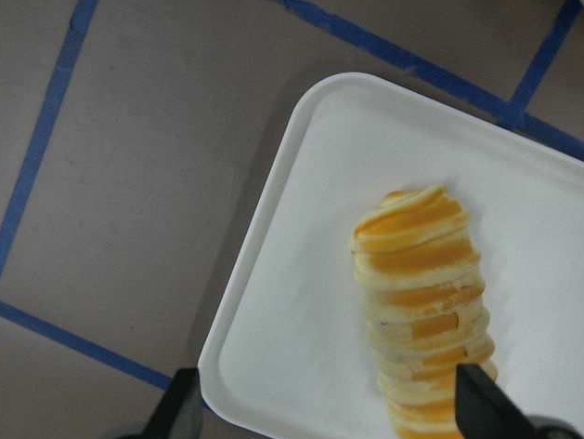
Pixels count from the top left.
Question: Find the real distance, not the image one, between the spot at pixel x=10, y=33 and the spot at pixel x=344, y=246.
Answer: Roughly 22.4cm.

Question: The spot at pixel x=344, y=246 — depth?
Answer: Approximately 25.4cm.

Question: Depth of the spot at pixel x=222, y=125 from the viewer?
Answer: Maybe 24.6cm.

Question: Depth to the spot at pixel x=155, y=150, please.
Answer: Estimated at 25.0cm.

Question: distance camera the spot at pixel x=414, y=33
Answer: About 23.2cm.

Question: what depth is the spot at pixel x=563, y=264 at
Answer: 25.0cm from the camera.

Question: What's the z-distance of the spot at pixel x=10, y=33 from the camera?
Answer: I'd estimate 24.1cm.

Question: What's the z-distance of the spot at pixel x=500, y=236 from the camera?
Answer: 24.9cm, roughly.

